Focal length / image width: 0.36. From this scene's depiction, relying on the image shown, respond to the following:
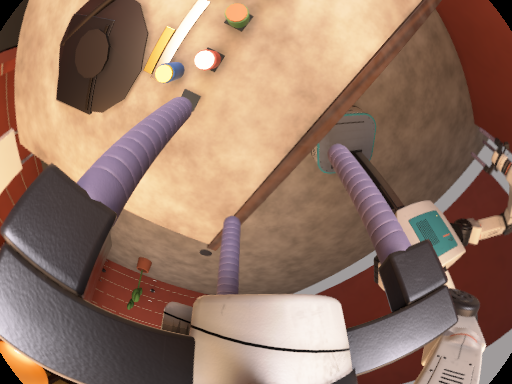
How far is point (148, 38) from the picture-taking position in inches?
10.09

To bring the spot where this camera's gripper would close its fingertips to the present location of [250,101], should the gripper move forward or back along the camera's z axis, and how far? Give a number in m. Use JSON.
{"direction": "forward", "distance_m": 0.247}

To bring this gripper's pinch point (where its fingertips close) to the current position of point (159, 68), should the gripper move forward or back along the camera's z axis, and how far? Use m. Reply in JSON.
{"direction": "forward", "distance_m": 0.123}

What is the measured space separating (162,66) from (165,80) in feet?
0.101

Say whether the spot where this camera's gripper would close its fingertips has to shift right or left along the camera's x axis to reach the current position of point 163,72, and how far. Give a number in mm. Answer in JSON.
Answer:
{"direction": "left", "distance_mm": 177}

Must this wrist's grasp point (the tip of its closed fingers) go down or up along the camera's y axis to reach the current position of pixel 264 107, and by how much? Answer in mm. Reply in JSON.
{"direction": "up", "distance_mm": 177}

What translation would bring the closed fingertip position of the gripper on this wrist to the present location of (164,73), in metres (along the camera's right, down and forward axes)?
(-0.175, -0.209, 0.132)

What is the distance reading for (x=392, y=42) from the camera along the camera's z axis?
0.807 feet

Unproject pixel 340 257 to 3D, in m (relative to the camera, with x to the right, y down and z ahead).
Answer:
(1.554, 1.205, 2.955)

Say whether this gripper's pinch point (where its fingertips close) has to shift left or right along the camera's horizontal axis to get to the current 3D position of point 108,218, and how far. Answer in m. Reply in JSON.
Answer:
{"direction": "left", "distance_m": 0.032}

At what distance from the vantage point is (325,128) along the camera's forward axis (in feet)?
1.385

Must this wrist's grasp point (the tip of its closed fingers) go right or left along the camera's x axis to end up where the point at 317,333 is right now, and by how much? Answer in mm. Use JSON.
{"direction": "right", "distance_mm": 18}

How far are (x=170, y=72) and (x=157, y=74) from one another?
0.095 ft

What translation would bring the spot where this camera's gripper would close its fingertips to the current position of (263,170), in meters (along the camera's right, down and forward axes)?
(0.025, -0.040, 0.379)

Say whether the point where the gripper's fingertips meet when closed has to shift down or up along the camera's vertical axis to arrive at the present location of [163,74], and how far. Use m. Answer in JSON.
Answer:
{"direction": "up", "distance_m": 0.208}

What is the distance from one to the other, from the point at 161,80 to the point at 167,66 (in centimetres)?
3.2

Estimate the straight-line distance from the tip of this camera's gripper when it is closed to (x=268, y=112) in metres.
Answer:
0.317

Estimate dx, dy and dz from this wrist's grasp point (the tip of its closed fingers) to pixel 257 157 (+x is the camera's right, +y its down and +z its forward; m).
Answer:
(0.008, -0.072, 0.350)

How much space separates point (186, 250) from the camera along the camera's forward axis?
8.564 ft

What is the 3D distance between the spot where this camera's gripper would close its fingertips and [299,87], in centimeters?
33.0
